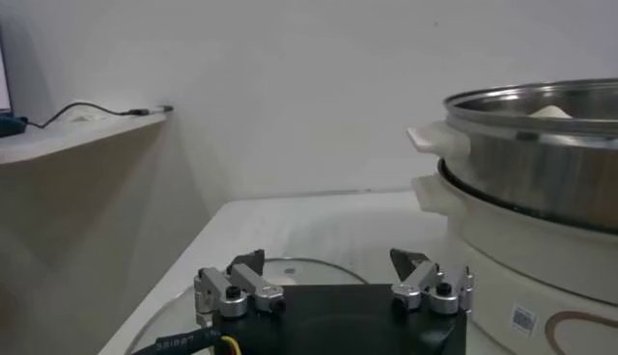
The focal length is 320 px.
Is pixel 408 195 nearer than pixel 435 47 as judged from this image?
No

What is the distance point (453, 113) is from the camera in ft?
0.99

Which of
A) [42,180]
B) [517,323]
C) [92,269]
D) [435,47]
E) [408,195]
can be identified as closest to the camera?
[517,323]

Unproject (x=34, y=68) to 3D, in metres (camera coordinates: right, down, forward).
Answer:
(-0.627, -0.262, 0.721)

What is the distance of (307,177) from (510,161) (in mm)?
504

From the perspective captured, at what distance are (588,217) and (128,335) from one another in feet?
1.50

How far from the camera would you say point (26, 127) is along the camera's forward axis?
611 millimetres

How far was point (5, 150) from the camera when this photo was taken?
0.41m

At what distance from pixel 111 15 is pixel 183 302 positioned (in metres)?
0.62

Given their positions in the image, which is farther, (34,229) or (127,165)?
(34,229)

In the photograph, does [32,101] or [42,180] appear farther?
[42,180]

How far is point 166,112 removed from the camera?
713 mm

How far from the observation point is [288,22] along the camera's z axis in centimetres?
62.5

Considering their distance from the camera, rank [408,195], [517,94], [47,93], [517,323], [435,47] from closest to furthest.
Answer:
[517,323]
[517,94]
[435,47]
[408,195]
[47,93]

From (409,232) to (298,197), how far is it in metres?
0.29

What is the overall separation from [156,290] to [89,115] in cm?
46.6

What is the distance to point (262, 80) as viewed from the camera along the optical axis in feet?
2.19

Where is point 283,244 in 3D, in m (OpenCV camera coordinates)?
(-0.043, 0.104, 0.535)

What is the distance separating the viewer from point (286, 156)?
2.336 feet

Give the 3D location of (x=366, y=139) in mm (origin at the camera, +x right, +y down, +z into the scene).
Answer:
(122, -92, 679)

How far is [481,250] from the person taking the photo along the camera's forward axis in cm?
29.6

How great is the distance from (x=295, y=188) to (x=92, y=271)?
0.64 metres

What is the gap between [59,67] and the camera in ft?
2.34
